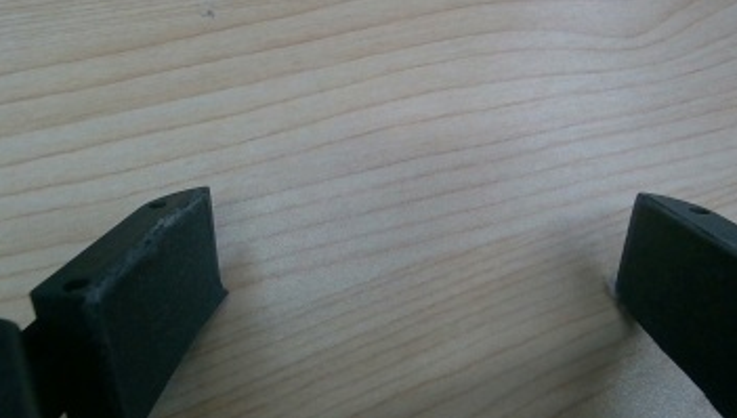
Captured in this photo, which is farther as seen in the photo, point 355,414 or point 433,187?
point 433,187

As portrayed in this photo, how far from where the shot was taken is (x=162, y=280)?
2.80 inches

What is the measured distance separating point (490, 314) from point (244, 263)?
55mm

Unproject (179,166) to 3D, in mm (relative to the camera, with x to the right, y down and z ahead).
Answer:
(-46, -10, 112)

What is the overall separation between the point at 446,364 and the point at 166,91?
0.322 ft

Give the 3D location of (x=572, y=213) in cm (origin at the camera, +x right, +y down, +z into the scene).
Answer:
(4.8, 0.1, 10.6)

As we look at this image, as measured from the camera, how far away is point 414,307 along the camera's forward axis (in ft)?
0.32

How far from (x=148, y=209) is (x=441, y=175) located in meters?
0.07

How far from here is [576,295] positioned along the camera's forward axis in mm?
98

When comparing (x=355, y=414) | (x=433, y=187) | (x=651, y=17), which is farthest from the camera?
(x=651, y=17)

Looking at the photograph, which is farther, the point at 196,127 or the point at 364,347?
the point at 196,127

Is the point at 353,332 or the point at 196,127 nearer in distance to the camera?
the point at 353,332

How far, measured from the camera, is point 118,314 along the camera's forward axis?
0.202ft

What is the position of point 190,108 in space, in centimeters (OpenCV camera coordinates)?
(-4.7, -2.6, 11.9)

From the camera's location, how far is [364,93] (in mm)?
121

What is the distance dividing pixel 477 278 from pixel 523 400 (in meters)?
0.03

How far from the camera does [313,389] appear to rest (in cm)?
9.1

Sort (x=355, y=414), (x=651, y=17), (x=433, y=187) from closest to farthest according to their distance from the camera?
(x=355, y=414)
(x=433, y=187)
(x=651, y=17)

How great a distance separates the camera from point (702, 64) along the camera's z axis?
0.12m

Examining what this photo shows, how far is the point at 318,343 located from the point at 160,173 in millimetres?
57

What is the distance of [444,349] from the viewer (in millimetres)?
94

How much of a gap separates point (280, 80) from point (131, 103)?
4.0cm

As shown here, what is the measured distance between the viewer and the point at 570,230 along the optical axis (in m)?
0.10
